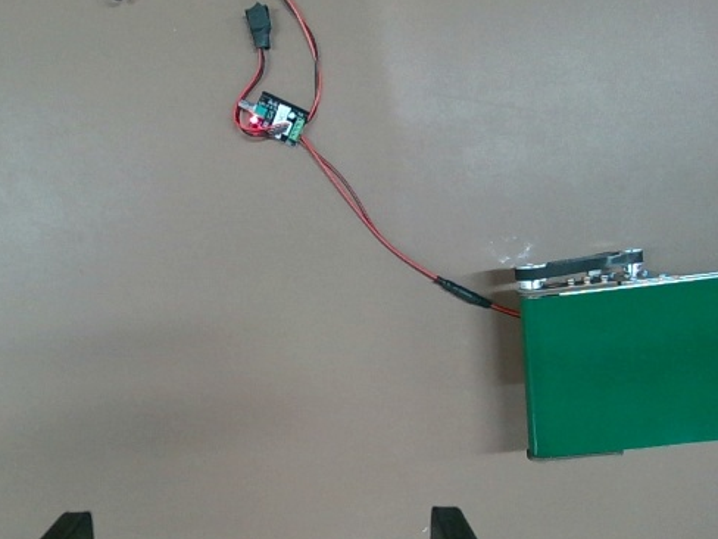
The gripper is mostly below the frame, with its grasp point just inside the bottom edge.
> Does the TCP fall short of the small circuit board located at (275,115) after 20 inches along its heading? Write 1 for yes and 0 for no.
0
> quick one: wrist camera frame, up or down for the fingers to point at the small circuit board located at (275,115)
Up.
